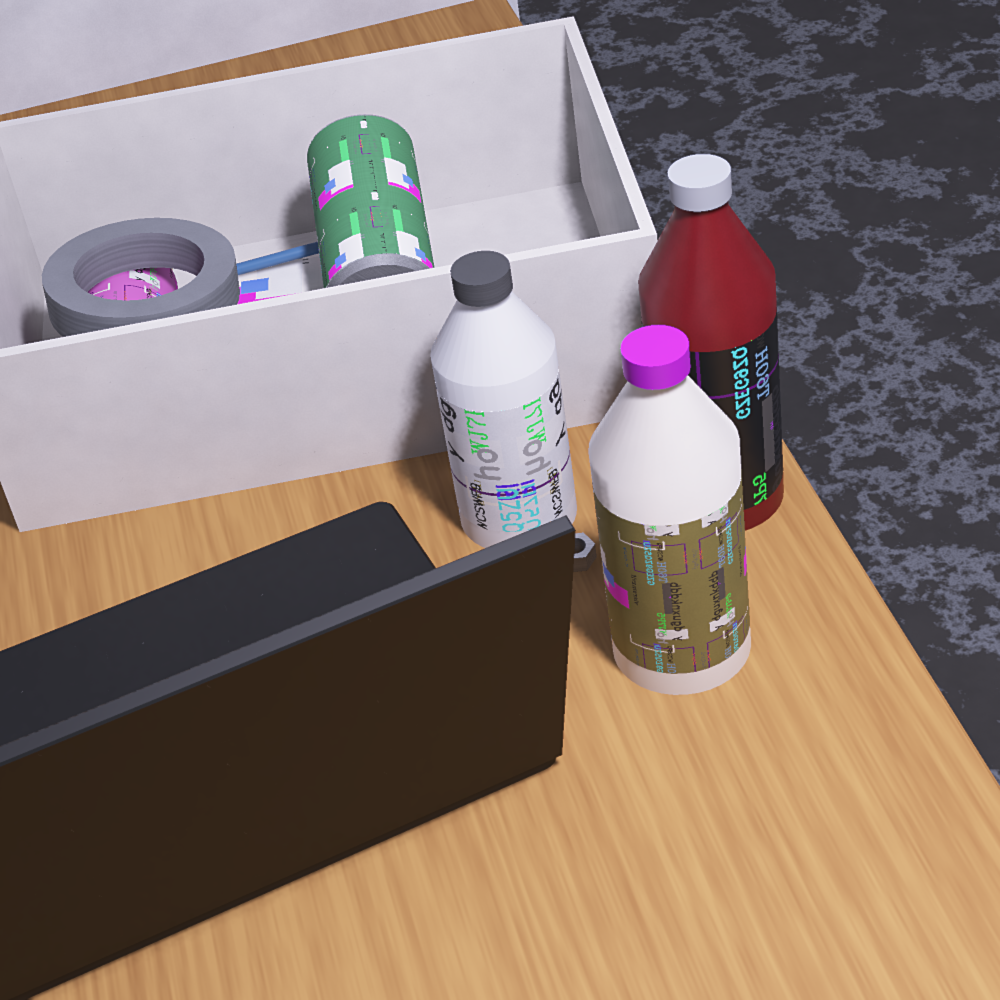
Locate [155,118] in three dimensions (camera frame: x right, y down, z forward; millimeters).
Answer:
(-219, -242, 1249)

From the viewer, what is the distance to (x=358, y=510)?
108.2 centimetres

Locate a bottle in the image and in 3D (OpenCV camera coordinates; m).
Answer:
(670,523), at (0.077, 0.011, 0.892)

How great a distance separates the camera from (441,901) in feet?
2.917

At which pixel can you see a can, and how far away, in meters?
(367, 201), 1.146 meters

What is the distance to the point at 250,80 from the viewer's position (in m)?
1.243

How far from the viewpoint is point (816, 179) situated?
8.272ft

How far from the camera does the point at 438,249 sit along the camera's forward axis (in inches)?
50.53

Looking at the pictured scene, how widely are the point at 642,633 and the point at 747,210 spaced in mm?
1620

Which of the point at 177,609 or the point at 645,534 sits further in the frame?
the point at 177,609

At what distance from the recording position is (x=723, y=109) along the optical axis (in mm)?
2680

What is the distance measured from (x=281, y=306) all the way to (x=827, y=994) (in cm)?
46.0

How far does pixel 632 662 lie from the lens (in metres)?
0.966

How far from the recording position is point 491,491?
1032mm

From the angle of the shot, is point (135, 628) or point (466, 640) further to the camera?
point (135, 628)

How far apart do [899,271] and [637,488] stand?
1.547m

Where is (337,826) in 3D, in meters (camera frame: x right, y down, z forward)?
(-0.073, 0.147, 0.884)

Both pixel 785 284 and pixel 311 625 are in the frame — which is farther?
pixel 785 284

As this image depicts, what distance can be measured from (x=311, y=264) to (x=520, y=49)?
193 millimetres
